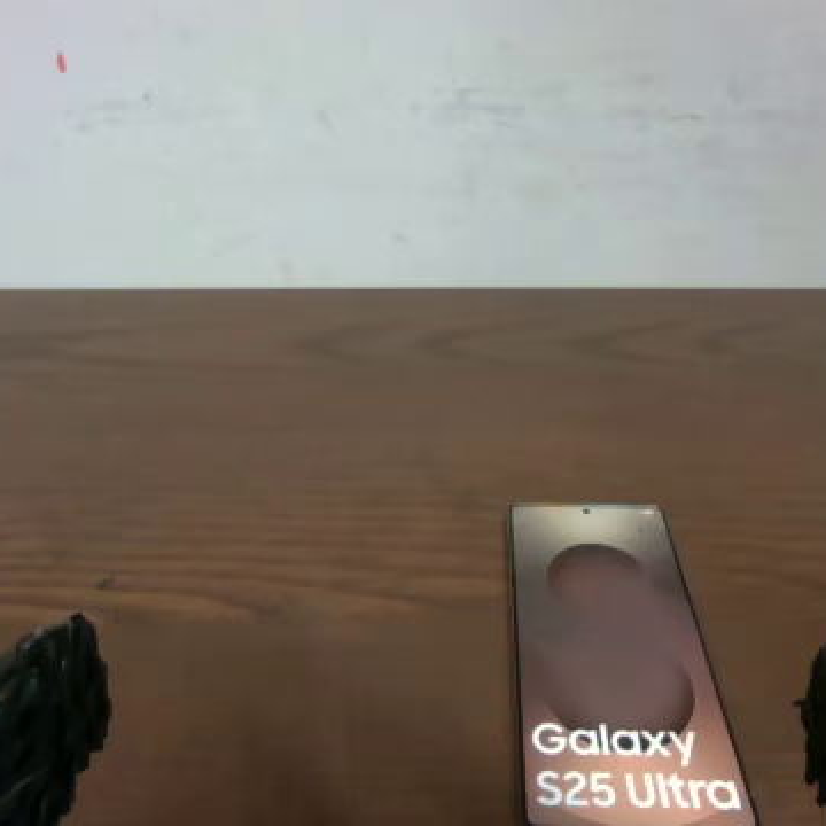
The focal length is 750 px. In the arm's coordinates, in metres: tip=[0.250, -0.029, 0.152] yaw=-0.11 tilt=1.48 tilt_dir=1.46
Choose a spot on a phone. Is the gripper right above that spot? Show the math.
Phone: pixel (627, 753)
Spot straight below the gripper: below the picture
Offset right in the picture ≈ 0.066 m
Offset up in the picture ≈ 0.094 m
Picture right, in the arm's axes = (cos(yaw), sin(yaw)) = (cos(-0.11), sin(-0.11)) = (0.994, -0.110)
Picture up, in the arm's axes = (-sin(yaw), cos(yaw)) = (0.110, 0.994)
Move = offset right × picture right + offset up × picture up = 0.066 × (0.994, -0.110) + 0.094 × (0.110, 0.994) = (0.076, 0.086) m
Target = tip + move = (0.250, -0.029) + (0.076, 0.086) = (0.326, 0.057) m
Length of the move = √(0.076² + 0.086²) = 0.115 m
Lined up (within 0.02 m)? 0.115 ≥ 0.02, so no
